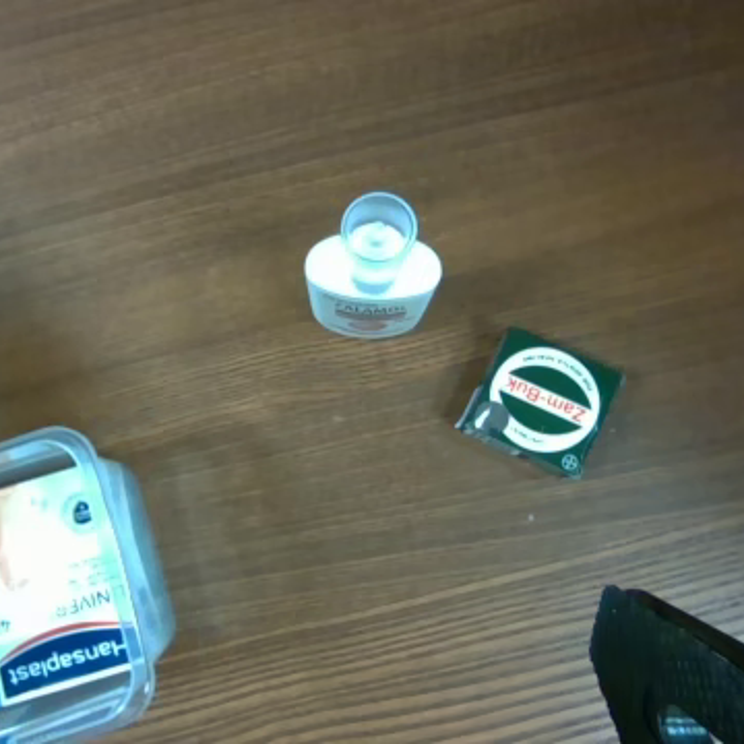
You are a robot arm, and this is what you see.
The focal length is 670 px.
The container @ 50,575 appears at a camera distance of 13.6 in.
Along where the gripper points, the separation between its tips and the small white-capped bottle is 8.1 in.
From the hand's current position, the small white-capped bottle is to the right.
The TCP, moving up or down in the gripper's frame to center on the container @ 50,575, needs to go 6.6 in down.
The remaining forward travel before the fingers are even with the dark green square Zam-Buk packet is 9.6 in.
